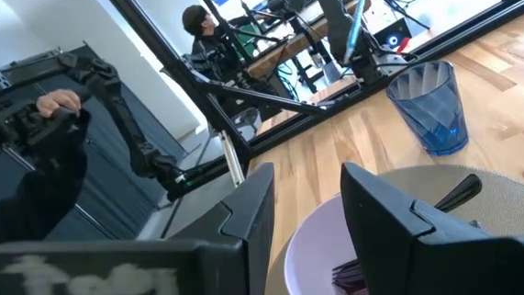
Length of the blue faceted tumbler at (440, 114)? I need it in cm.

13.3 centimetres

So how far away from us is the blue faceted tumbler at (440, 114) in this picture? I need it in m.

0.385 metres

